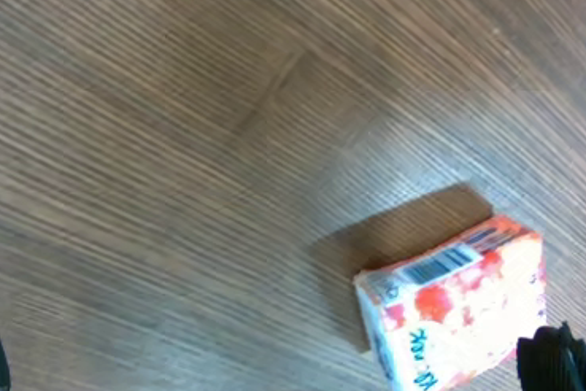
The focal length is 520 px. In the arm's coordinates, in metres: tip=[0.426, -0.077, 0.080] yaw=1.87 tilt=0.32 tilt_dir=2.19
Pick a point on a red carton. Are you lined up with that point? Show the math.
Red carton: pixel (451, 302)
Going straight down, the gripper lands at: (186, 182)
Error right in the image ~ 0.093 m
Error up in the image ~ -0.048 m
Image right, in the arm's axes = (cos(yaw), sin(yaw)) = (cos(1.87), sin(1.87)) = (-0.295, 0.956)
Image up, in the arm's axes = (-sin(yaw), cos(yaw)) = (-0.956, -0.295)
Move = error right * image right + error up * image up = 0.093 * (-0.295, 0.956) + (-0.048) * (-0.956, -0.295) = (0.018, 0.103) m
New position = tip + move = (0.426, -0.077) + (0.018, 0.103) = (0.444, 0.026) m
Distance to move = sqrt(0.018**2 + 0.103**2) = 0.105 m
Lined up (within 0.02 m)? 0.105 >= 0.02, so no
